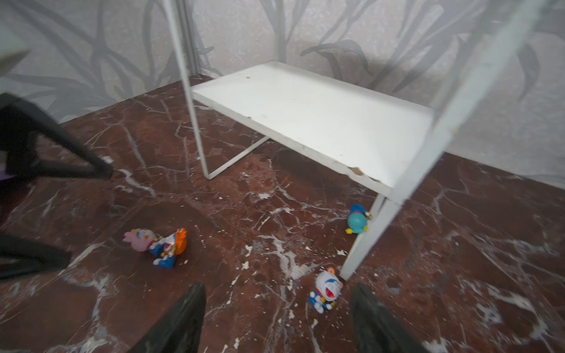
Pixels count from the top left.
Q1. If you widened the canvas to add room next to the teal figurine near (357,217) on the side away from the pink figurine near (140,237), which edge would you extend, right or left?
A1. right

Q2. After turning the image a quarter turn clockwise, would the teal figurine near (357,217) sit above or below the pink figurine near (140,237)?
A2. below

